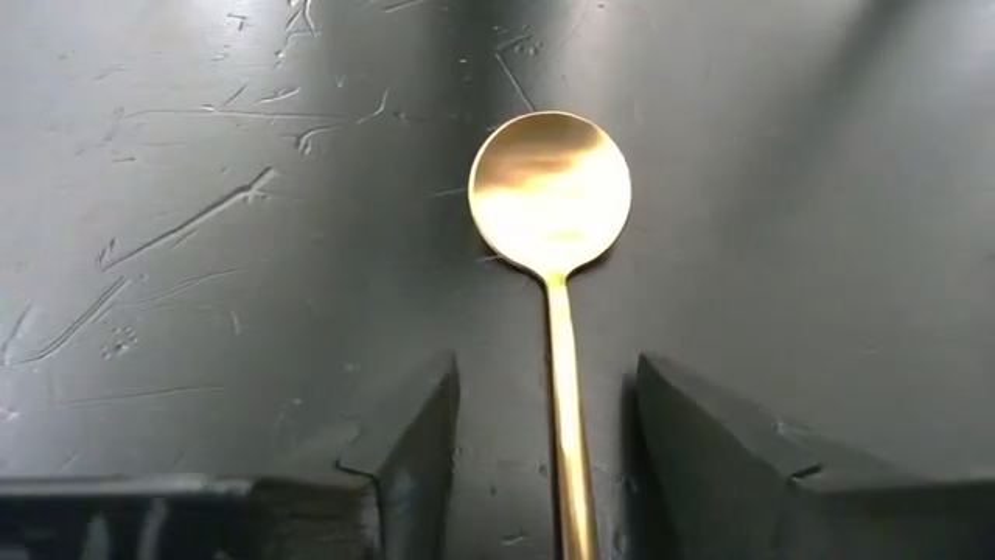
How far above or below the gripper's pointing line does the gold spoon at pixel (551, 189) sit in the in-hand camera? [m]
0.035 m up
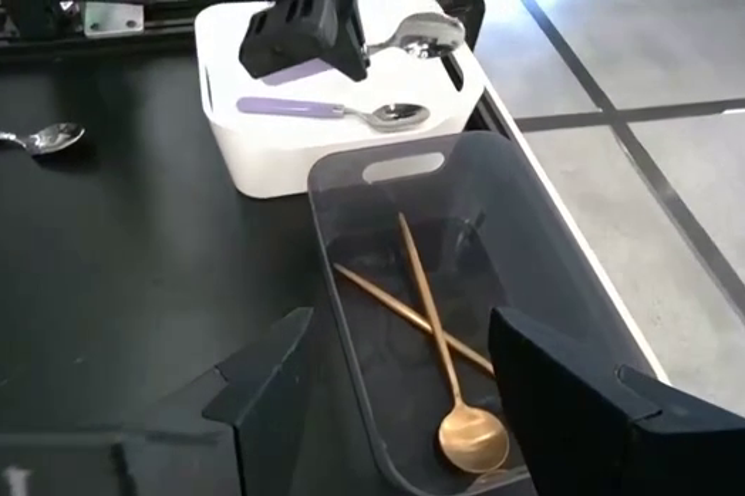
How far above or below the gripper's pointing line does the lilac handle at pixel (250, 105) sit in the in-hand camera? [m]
0.034 m up
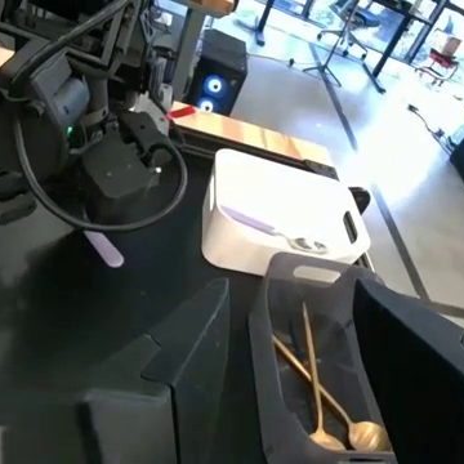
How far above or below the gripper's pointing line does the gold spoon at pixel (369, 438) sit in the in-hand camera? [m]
0.258 m down
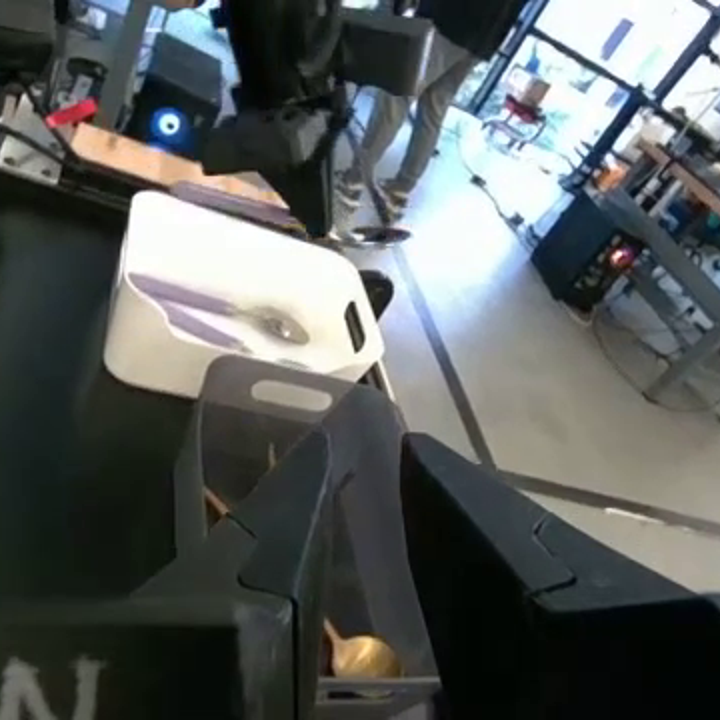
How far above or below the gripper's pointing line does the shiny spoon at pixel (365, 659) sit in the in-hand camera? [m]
0.226 m down
